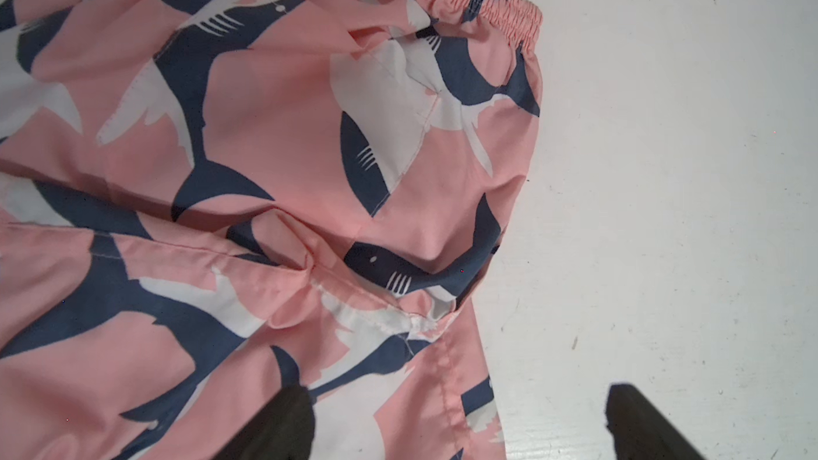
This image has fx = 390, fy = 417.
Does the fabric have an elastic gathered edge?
Yes, it does.
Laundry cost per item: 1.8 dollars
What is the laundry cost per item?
The laundry cost is 1.8 dollars per item.
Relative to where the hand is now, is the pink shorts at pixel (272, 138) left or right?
Left.
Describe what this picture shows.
Pink shorts with a navy and white shark print lie crumpled on a white surface, with two dark gripper tips at the bottom edge.
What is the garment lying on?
A white surface.
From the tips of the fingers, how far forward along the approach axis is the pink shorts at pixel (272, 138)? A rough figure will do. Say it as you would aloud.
Ten centimetres.
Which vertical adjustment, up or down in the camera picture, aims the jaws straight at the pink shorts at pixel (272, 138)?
Up.
